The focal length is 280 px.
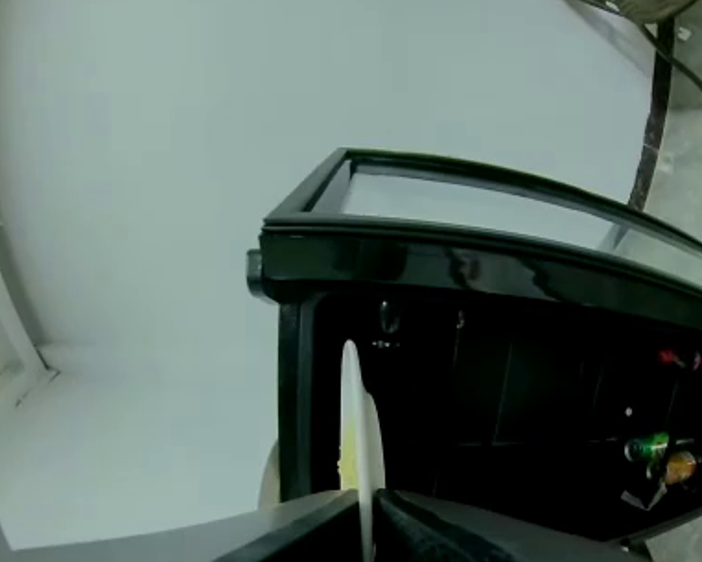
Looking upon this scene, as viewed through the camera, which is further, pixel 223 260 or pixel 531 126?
pixel 223 260

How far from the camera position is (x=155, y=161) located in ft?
2.783

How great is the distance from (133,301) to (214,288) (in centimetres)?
39.5

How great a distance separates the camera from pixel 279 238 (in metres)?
0.201

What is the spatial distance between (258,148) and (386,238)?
2.669ft

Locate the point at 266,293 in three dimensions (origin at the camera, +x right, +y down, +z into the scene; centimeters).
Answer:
(-7.0, 0.9, 22.9)

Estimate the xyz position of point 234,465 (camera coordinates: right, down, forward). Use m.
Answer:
(-0.385, 0.559, 0.724)

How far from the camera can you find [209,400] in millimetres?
978

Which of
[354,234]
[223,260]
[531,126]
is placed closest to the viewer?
[354,234]

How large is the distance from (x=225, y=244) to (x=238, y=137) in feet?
1.126

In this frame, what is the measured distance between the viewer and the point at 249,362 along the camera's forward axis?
3.516ft

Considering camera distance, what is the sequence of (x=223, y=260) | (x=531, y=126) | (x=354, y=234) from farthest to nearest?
(x=223, y=260)
(x=531, y=126)
(x=354, y=234)

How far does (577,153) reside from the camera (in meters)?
0.723

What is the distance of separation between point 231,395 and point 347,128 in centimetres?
102.6

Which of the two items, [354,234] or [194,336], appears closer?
[354,234]

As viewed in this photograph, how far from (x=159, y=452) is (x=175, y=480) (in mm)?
144

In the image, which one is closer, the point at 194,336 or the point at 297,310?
the point at 297,310

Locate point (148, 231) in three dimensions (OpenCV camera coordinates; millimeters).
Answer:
(-728, -211, 928)

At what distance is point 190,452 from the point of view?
0.756m

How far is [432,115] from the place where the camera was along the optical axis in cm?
75.2

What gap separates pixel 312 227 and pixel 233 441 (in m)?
0.915

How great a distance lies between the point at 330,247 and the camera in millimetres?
201

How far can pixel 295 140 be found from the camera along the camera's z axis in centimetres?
84.1
